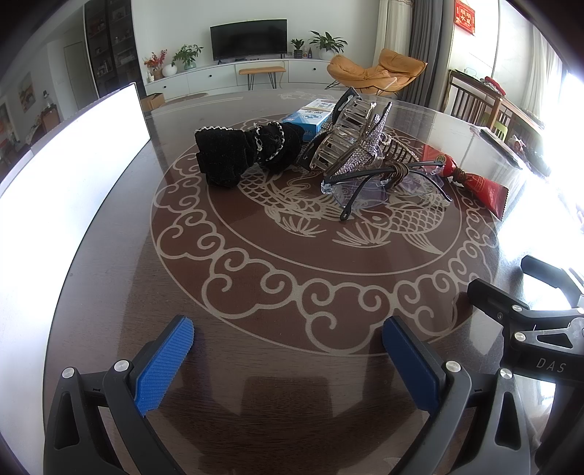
What is the true 3D distance from the spot at [156, 262] to the round dark table located at [292, 292]? Tell me briefly. Answer: Looks like 9.6 cm.
The spot at [137, 116] — depth? Tell me briefly. Answer: Roughly 21.9 cm from the viewpoint.
Where in the image can you see the blue-white box? Answer: [310, 117]
How far do you reckon the spot at [368, 108] is from the spot at [126, 246]? Tell me briefly. Answer: 22.4 cm or so.
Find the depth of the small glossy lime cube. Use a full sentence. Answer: There isn't a small glossy lime cube in this view.
Is there a black scrunchie in this image? Yes or no? Answer: Yes.
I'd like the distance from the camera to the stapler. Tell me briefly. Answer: I can't see the stapler here.
